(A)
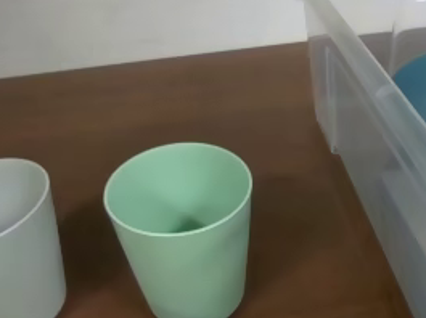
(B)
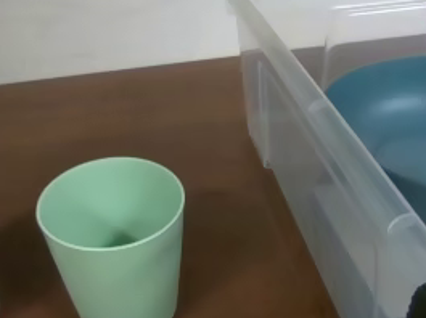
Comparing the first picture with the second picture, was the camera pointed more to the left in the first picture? Yes
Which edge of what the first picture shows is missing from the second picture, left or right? Left
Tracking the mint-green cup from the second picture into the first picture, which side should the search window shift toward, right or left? Right
